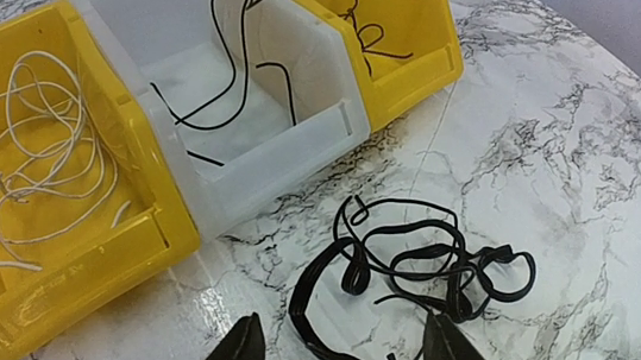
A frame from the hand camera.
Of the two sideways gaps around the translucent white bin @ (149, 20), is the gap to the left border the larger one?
No.
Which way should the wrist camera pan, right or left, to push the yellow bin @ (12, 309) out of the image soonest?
Right.
